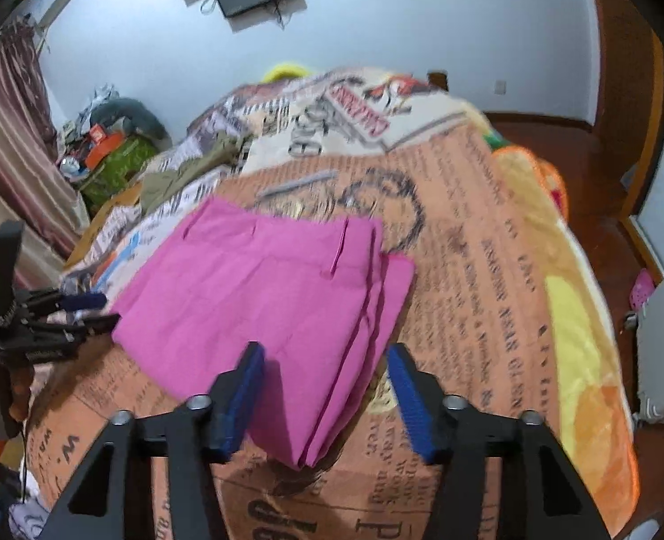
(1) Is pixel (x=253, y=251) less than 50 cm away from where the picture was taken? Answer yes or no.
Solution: Yes
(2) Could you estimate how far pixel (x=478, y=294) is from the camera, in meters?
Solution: About 0.192 m
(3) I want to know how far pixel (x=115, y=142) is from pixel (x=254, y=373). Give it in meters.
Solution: About 1.855 m
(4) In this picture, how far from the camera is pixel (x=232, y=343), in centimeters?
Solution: About 15.5 cm
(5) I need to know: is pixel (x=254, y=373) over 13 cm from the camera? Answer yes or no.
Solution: No
